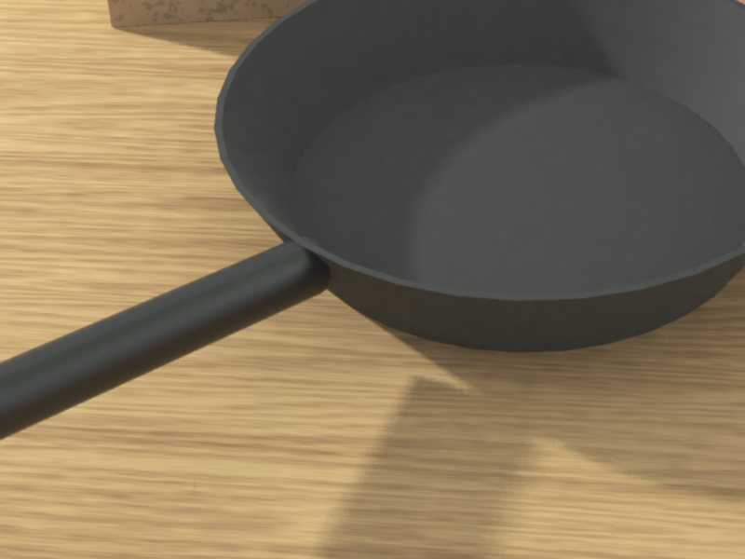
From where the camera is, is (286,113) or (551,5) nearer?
(286,113)

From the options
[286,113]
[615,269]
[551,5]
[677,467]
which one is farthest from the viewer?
[551,5]

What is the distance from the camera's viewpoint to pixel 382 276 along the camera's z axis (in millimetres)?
570

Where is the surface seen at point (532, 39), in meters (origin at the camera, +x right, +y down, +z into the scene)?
(0.071, -0.107, 0.744)

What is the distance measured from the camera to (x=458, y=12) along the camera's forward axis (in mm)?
742

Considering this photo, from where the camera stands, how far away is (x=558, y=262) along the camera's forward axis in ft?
2.090

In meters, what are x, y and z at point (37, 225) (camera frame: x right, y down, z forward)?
(-0.135, -0.022, 0.674)

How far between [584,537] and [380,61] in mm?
274

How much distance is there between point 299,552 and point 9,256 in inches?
7.79

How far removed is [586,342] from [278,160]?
15.7 centimetres

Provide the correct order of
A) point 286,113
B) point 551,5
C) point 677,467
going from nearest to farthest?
point 677,467, point 286,113, point 551,5

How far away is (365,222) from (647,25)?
0.540 feet

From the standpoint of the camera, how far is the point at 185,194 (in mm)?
687

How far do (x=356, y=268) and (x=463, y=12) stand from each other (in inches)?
8.25

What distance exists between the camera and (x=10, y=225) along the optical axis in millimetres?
674

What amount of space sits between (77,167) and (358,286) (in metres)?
0.174

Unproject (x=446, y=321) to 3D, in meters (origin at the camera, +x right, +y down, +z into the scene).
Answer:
(0.026, 0.015, 0.587)

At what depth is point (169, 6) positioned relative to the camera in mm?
786

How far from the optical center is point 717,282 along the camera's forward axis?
59.4 cm

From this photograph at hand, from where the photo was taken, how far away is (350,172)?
0.687 meters

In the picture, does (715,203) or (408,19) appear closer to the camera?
(715,203)

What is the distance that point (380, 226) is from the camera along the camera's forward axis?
2.160 ft
